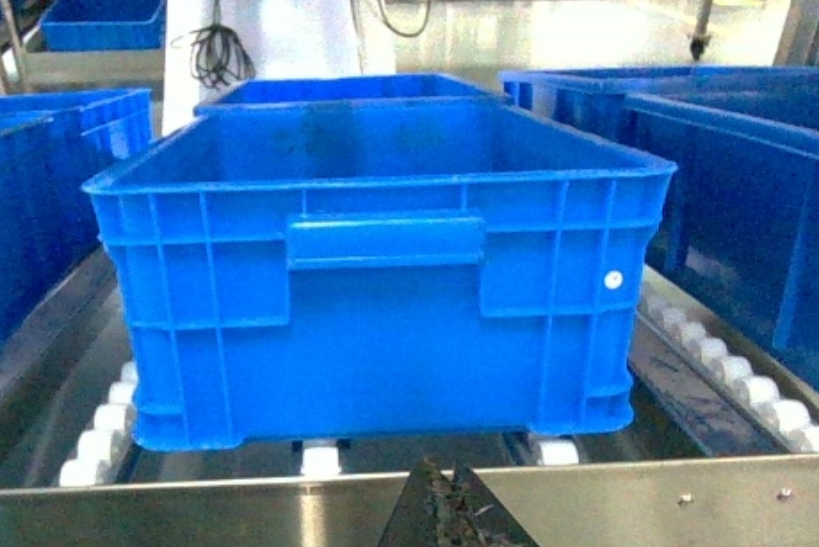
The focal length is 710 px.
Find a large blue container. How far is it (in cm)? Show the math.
Position in the image: (340, 268)
Opposite edges: (120, 282), (641, 259)
Size in pixels = √((641 - 120)² + (282 - 259)²) = 522 px
True size ≈ 29.0 cm
Distance = focal length · true size / size in pixels = 710 · 29.0 / 522 = 39.4 cm
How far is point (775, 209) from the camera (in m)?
0.525
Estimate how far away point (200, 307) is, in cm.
39.9
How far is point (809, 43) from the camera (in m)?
1.155
